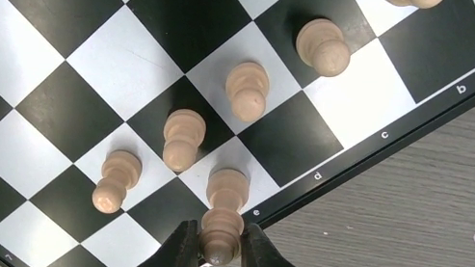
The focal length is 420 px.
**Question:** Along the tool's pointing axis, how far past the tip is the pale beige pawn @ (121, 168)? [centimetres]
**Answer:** 2.9 centimetres

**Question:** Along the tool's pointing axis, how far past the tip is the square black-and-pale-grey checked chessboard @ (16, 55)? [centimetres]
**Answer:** 5.2 centimetres

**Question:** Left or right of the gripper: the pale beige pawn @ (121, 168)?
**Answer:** Left

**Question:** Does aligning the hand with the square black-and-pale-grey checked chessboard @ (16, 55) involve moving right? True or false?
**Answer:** False

